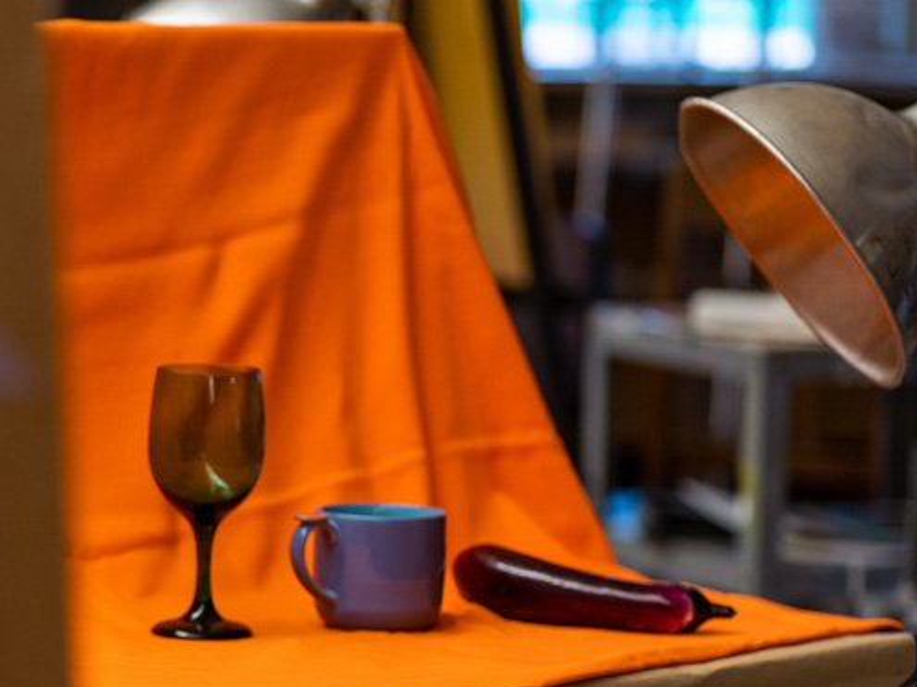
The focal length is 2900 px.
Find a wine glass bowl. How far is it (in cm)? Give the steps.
Pixel: (204, 467)
Edge pixels: (200, 637), (208, 363)
Size in pixels = √((208 − 200)² + (637 − 363)²) = 274 px
True size ≈ 18.9 cm
Depth = focal length × true size / size in pixels = 2900 × 18.9 / 274 = 200.0 cm
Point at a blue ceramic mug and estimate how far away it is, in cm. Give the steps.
Pixel: (373, 563)
Edge pixels: (293, 545), (441, 580)
Size in pixels = √((441 − 293)² + (580 − 545)²) = 152 px
True size ≈ 10.5 cm
Depth = focal length × true size / size in pixels = 2900 × 10.5 / 152 = 200.3 cm
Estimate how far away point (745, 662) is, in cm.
191.8
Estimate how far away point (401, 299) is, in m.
2.297
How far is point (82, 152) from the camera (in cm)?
222.0
